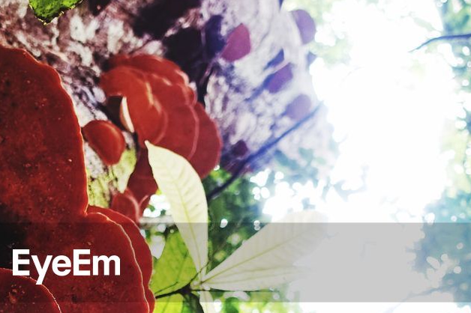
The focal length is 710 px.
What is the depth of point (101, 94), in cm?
37.3
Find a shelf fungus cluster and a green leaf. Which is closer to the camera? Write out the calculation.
Shelf fungus cluster: at (157, 121), depth ≈ 35.7 cm
Green leaf: at (182, 199), depth ≈ 29.3 cm
Depths: 29.3 < 35.7
Answer: green leaf
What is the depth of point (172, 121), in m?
0.365
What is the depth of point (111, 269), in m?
0.211
